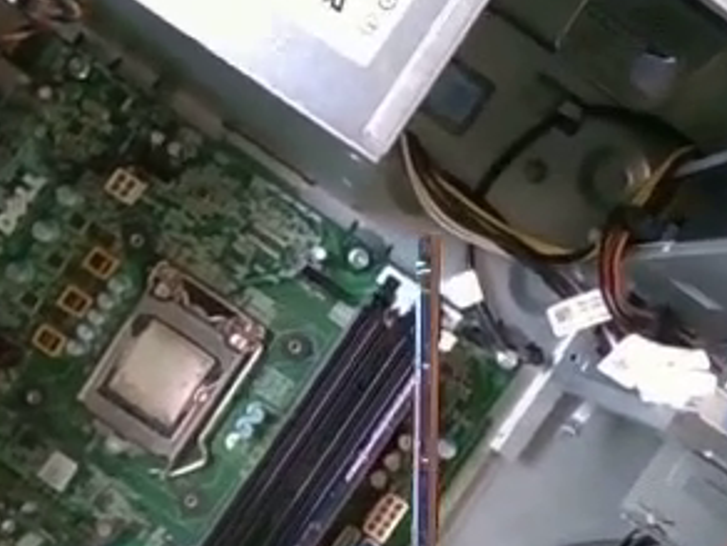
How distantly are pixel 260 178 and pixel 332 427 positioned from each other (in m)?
0.102

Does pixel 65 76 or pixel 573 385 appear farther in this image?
pixel 65 76

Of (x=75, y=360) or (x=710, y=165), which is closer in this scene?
(x=710, y=165)

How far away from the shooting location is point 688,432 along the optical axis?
0.281 metres

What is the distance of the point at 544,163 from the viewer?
40.9 centimetres

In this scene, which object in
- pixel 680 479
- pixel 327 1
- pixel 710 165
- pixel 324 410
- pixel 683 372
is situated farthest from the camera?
pixel 324 410

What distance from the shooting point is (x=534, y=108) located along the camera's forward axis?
0.409 meters

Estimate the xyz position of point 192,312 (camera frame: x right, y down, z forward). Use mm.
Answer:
(-67, 16, 388)

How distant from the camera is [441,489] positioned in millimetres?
405

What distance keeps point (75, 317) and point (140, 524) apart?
0.087 metres

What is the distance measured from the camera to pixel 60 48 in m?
0.391

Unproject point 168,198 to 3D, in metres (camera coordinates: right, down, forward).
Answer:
(-0.077, -0.029, 0.392)

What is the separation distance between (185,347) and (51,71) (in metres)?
0.120

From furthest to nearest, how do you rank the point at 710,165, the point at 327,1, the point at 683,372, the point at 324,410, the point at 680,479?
the point at 324,410 > the point at 680,479 > the point at 710,165 > the point at 683,372 > the point at 327,1

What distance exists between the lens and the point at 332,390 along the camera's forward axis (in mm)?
388

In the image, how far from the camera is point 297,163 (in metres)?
0.378

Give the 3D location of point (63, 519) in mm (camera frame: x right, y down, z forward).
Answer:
(-117, 96, 375)

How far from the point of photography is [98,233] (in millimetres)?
390

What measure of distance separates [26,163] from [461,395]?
0.196m

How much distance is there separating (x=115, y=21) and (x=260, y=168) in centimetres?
9.5

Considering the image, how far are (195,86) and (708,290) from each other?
7.49 inches

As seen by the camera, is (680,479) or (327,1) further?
(680,479)

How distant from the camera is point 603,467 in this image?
1.368 feet
